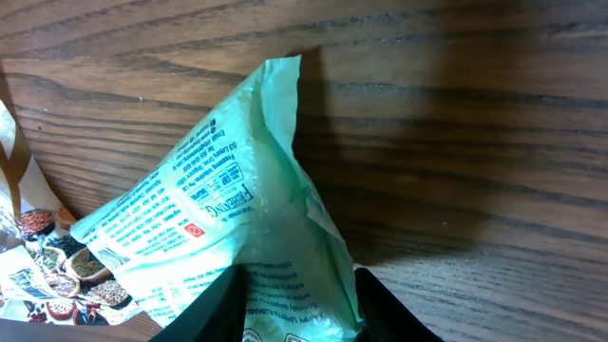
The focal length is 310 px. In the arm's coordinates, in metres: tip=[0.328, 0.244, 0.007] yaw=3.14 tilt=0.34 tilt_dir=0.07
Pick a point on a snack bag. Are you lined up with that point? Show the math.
Snack bag: pixel (222, 209)
Going straight down, the gripper lands at: (300, 282)
Error right in the image ~ -0.022 m
Error up in the image ~ 0.025 m
Image right, in the arm's axes = (cos(yaw), sin(yaw)) = (cos(3.14), sin(3.14)) = (-1.000, 0.002)
Image up, in the arm's axes = (-sin(yaw), cos(yaw)) = (-0.002, -1.000)
Move = error right * image right + error up * image up = -0.022 * (-1.000, 0.002) + 0.025 * (-0.002, -1.000) = (0.022, -0.025) m
Target = tip + move = (0.328, 0.244) + (0.022, -0.025) = (0.350, 0.219) m
Distance to move = sqrt(0.022**2 + (-0.025)**2) = 0.033 m
Lined up (within 0.02 m)? 0.033 >= 0.02, so no
